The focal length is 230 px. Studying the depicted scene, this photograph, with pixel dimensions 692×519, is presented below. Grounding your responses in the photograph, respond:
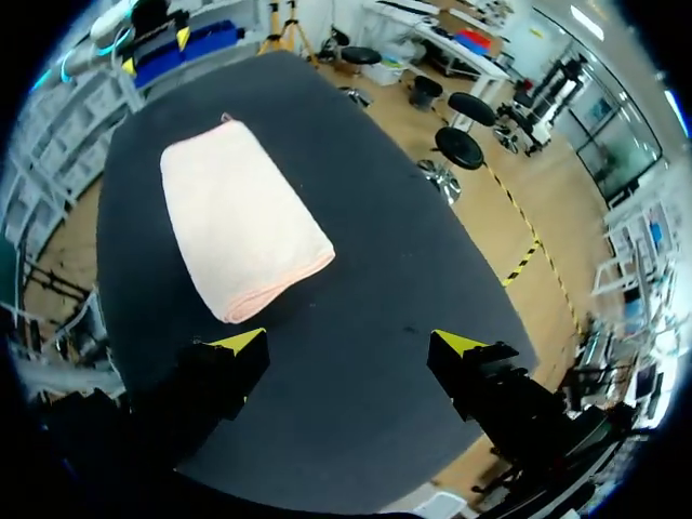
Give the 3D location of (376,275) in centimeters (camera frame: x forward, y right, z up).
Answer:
(32.8, 3.7, -2.6)

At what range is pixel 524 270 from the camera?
1.23 metres

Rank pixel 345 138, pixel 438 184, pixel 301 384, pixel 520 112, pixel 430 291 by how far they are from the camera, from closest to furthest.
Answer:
pixel 301 384 → pixel 430 291 → pixel 345 138 → pixel 438 184 → pixel 520 112

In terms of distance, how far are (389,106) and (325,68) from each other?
2.837 ft

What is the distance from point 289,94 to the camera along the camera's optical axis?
1.469 ft

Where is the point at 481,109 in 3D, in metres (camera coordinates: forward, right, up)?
(0.884, 0.699, 0.790)

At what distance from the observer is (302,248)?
0.31m

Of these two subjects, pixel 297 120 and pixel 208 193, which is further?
pixel 297 120

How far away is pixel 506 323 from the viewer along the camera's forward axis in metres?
0.33

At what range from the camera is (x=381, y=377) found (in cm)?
28.0

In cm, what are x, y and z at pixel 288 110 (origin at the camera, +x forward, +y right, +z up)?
(42.5, -14.3, 33.1)

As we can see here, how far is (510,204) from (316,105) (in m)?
1.63

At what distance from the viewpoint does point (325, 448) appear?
23.3 centimetres

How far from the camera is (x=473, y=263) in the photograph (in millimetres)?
357

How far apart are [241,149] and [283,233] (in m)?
0.20

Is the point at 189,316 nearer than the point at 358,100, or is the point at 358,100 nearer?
the point at 189,316

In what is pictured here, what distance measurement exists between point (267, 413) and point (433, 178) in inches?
54.44

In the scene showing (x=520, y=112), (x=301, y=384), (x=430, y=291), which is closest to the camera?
(x=301, y=384)

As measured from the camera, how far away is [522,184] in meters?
1.53

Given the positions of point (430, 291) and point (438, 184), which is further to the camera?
point (438, 184)

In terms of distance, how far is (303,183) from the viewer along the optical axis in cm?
36.5

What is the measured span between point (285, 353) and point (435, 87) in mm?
2026

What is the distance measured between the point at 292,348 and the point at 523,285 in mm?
1525
